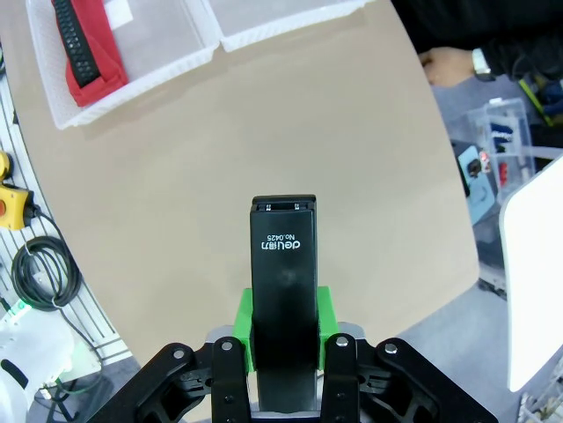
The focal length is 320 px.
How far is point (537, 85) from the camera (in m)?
1.466
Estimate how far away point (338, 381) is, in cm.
8.5
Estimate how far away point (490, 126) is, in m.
1.398
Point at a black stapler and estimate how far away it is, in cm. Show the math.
Pixel: (283, 292)
Edge pixels: (252, 305), (317, 303)
Apparent size = sqrt((317 - 252)^2 + (305 - 303)^2) = 65 px
True size ≈ 2.6 cm
Distance from the camera = focal length * true size / apparent size = 320 * 2.6 / 65 = 12.8 cm
